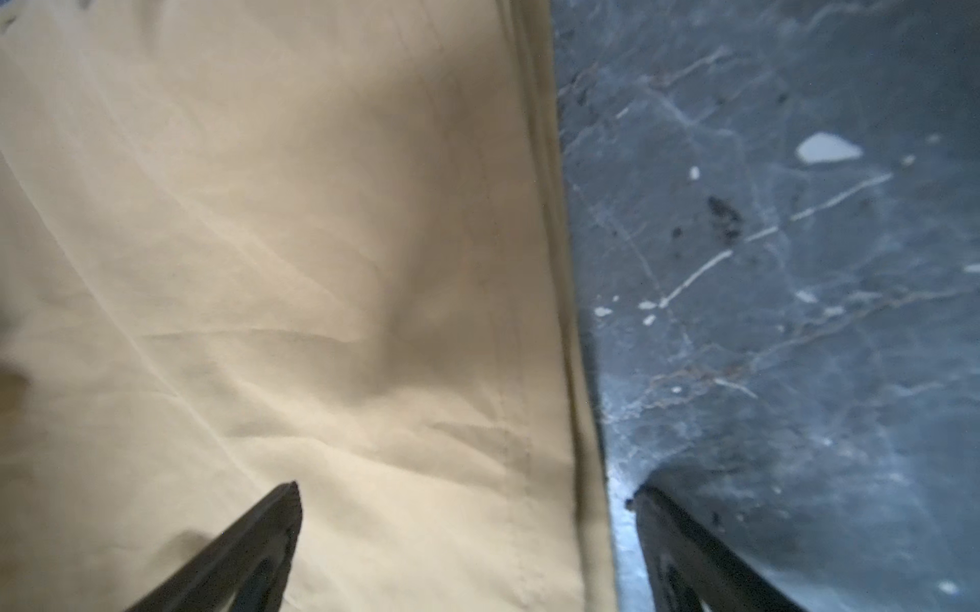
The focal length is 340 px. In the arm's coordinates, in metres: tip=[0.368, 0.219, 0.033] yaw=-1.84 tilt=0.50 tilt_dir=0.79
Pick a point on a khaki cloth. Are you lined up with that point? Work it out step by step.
Khaki cloth: pixel (287, 281)
Going straight down, the gripper lands at: (488, 462)
Error right in the image ≈ -0.061 m
Error up in the image ≈ 0.054 m
Image right, in the arm's axes = (cos(yaw), sin(yaw)) = (cos(-1.84), sin(-1.84)) = (-0.266, -0.964)
Image up, in the arm's axes = (-sin(yaw), cos(yaw)) = (0.964, -0.266)
Move = error right · image right + error up · image up = -0.061 · (-0.266, -0.964) + 0.054 · (0.964, -0.266) = (0.068, 0.044) m
Goal = tip + move = (0.368, 0.219) + (0.068, 0.044) = (0.436, 0.263) m
Length of the move = √(0.068² + 0.044²) = 0.081 m
Lined up (within 0.02 m)? 0.081 ≥ 0.02, so no
